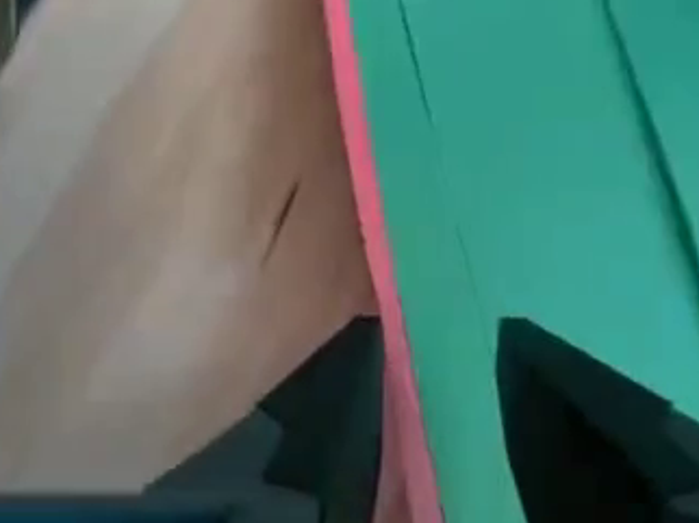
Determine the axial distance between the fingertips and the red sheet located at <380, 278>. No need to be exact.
0.04 m
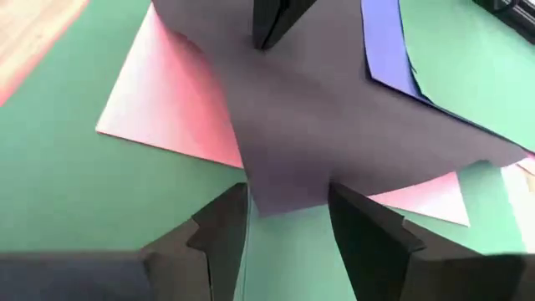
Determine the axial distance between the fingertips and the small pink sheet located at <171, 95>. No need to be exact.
0.03 m
